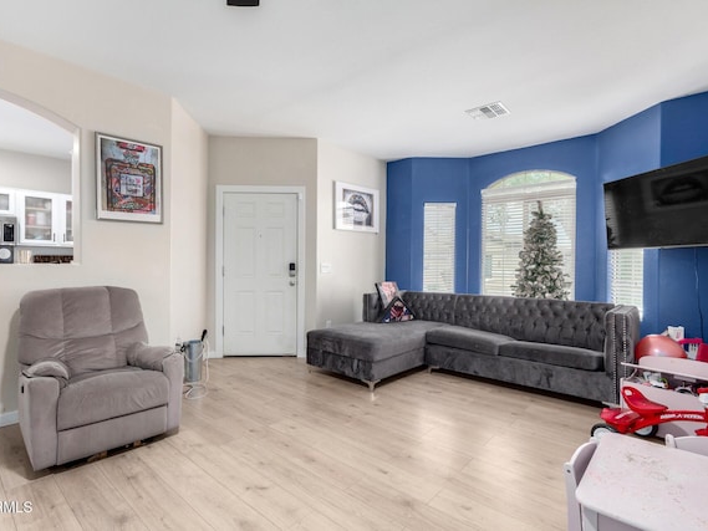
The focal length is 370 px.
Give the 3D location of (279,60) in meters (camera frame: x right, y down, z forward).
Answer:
(-0.59, -1.60, 2.90)

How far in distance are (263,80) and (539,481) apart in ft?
11.6

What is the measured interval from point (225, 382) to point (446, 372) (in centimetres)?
240

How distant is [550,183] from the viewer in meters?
4.97

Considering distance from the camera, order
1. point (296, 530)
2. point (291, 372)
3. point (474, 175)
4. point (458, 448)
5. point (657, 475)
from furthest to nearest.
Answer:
point (474, 175) > point (291, 372) > point (458, 448) > point (296, 530) > point (657, 475)

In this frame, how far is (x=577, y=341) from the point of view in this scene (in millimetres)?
3792

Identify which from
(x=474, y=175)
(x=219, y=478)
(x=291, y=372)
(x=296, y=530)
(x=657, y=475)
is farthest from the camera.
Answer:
(x=474, y=175)

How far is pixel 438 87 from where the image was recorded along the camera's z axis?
11.1 feet

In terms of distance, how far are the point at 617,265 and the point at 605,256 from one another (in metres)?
0.19

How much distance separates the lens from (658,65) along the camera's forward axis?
3.01m

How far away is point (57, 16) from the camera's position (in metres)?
2.35

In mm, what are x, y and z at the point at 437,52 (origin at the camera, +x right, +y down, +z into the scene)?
(617, -1585, 2811)

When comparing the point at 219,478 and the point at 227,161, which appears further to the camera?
the point at 227,161

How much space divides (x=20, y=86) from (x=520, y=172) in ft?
17.6

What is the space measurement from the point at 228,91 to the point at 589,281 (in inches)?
180

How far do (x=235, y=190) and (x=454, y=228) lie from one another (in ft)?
10.4

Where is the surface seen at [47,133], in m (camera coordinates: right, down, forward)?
(-3.75, -1.61, 4.46)

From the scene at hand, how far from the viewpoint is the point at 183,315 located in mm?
4015

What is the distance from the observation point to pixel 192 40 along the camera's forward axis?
2620 millimetres

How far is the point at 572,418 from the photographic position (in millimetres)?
3051

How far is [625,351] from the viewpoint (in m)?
3.12

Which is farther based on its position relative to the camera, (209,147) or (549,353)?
(209,147)
